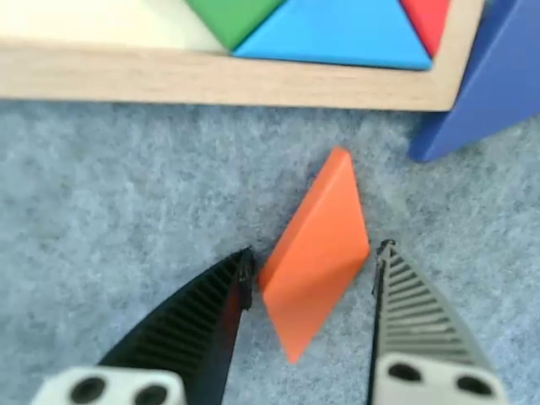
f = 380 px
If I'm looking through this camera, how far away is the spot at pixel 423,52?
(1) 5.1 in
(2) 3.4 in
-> 2
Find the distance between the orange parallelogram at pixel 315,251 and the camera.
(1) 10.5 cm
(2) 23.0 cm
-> 1
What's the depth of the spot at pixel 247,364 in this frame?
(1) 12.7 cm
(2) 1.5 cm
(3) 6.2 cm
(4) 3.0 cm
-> 1
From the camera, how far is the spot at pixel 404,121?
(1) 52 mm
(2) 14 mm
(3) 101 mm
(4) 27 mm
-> 3
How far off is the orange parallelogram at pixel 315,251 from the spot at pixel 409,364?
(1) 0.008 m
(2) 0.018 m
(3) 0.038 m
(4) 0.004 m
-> 3
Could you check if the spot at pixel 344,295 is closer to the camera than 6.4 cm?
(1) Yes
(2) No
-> 2
